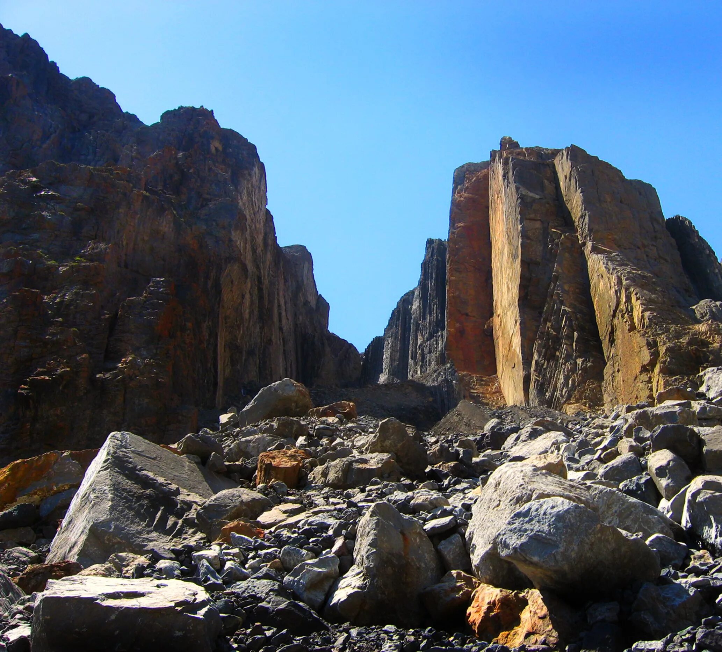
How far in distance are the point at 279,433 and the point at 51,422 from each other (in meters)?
13.3

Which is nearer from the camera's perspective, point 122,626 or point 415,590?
point 122,626

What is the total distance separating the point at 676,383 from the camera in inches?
634

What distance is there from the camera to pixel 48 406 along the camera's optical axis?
22406 millimetres

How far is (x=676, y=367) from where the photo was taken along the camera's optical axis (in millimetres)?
16578

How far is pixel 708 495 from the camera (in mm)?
5668

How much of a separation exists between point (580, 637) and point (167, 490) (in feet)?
15.7

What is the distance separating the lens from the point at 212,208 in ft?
115

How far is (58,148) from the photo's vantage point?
1578 inches

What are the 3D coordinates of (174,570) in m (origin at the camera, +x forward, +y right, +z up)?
(5.70, -1.50, -1.96)

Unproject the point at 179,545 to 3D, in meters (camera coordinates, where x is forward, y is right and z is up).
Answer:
(6.62, -1.69, -2.06)

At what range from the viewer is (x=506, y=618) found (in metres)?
4.96

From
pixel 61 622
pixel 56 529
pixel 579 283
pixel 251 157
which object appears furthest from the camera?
pixel 251 157

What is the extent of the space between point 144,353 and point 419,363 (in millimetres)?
29828

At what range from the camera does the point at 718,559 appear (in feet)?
16.6

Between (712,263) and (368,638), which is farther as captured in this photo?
(712,263)

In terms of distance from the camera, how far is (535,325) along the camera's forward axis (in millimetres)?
25328

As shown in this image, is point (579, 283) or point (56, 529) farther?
point (579, 283)

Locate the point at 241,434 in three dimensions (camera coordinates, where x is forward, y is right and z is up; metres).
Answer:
(12.86, -2.16, -1.97)

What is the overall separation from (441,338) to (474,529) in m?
41.5

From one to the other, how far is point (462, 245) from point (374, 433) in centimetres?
2954

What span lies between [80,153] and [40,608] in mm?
40662

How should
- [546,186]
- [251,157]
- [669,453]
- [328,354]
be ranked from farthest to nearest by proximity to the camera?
[328,354], [251,157], [546,186], [669,453]
